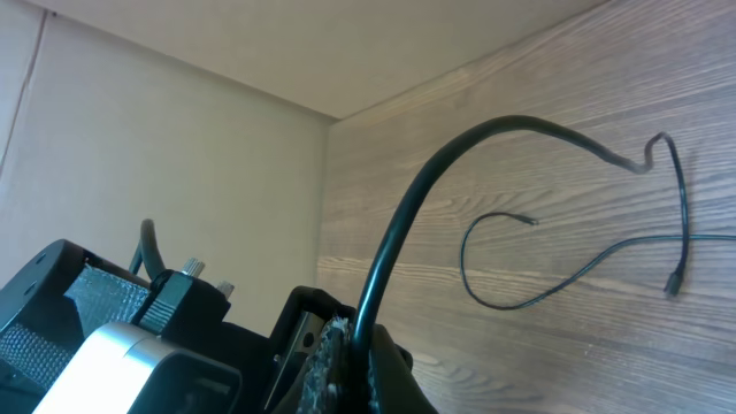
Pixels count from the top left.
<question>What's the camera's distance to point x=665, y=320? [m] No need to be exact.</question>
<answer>0.41 metres, roughly.</answer>
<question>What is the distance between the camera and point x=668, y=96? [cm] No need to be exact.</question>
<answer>I'd say 44 centimetres.</answer>
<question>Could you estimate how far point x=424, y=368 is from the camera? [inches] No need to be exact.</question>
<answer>It's roughly 27 inches from the lens.</answer>
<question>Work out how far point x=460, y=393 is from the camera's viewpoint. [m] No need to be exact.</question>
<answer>Around 0.61 metres.</answer>
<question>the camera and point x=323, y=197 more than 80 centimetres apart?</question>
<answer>Yes</answer>
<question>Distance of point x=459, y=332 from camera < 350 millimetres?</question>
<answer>No</answer>
